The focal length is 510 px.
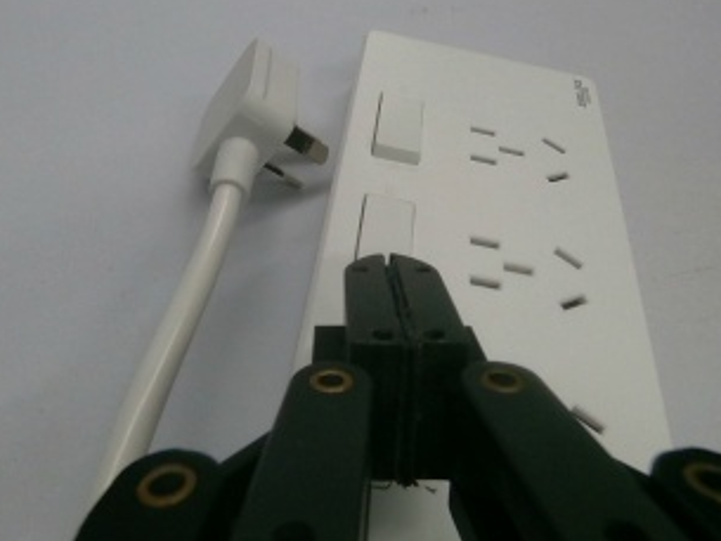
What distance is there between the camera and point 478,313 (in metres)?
0.126

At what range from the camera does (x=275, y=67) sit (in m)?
0.148

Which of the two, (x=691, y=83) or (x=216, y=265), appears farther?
(x=691, y=83)

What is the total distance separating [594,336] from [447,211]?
49mm

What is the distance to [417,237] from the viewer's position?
0.445 ft

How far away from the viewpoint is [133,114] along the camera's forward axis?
0.570ft

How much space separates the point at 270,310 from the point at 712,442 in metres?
0.128

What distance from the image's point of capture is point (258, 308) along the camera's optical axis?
0.144 meters

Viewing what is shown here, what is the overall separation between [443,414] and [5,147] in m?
0.160

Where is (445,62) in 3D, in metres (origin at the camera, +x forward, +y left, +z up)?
(0.179, -0.029, 0.072)

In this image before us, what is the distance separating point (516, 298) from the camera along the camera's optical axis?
0.428 ft

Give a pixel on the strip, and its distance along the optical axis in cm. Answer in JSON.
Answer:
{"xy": [518, 209], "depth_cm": 14.7}

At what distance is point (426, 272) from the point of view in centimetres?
9.8

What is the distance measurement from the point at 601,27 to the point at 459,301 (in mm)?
209

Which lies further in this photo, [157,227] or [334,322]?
[157,227]

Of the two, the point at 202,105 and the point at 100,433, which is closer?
the point at 100,433

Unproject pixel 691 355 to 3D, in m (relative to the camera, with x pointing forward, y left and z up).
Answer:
(0.161, -0.101, -0.026)

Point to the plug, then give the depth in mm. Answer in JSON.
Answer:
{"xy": [254, 112], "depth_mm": 136}

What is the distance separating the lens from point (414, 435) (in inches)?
3.10
